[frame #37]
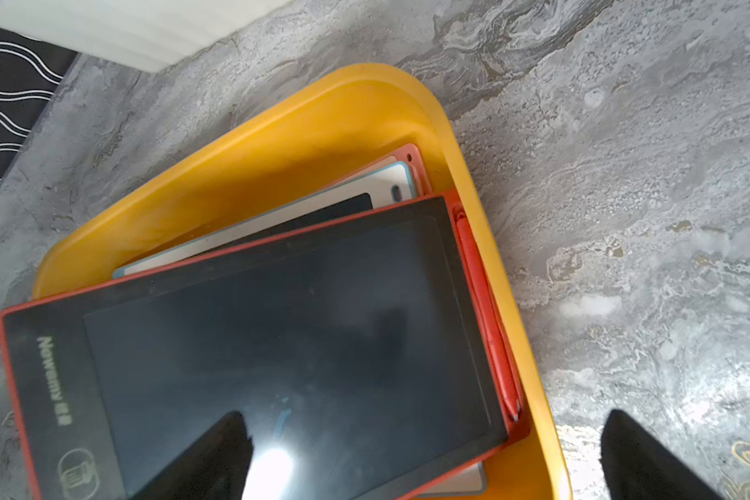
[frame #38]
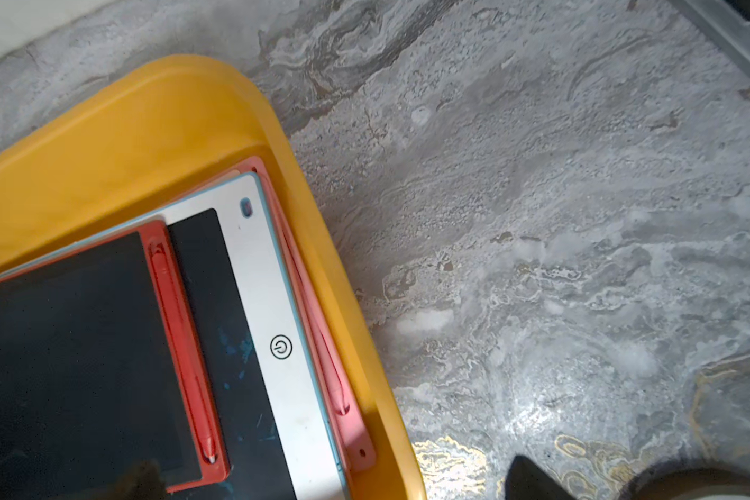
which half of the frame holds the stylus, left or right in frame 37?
Right.
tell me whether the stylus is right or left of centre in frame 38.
Left.
